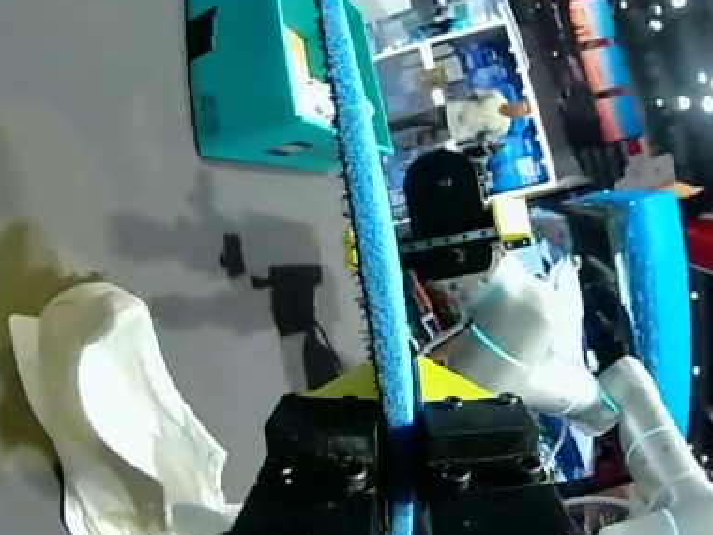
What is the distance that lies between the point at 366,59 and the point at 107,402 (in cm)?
69.2

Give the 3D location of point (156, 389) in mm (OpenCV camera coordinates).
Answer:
(-136, 85, 235)

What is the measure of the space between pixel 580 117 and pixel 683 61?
6.463 ft

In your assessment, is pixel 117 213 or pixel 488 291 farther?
pixel 488 291

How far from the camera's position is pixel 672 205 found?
194.6 cm

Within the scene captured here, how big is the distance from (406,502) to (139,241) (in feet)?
1.107

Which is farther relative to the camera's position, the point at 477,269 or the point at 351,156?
the point at 477,269

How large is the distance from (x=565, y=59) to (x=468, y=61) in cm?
159.7

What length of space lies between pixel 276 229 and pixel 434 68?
5.620 m

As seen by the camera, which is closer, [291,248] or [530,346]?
[530,346]

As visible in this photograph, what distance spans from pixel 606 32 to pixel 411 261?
6.763 metres

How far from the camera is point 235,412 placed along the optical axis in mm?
411

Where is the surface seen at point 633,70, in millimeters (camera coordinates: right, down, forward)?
(4309, -3044, 4567)

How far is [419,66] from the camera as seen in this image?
16.844 feet

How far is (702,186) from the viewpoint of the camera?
13.166 feet

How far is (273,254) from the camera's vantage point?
1.792ft

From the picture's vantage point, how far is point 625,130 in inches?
193.84

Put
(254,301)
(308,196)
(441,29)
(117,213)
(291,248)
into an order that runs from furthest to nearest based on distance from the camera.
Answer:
(441,29) → (308,196) → (291,248) → (254,301) → (117,213)

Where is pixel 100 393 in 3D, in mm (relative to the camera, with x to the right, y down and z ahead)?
(-161, 82, 200)

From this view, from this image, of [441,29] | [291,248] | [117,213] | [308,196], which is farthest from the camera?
[441,29]

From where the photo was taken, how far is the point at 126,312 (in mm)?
194

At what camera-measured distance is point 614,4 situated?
430.5 cm

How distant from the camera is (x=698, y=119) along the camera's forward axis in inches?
147.06
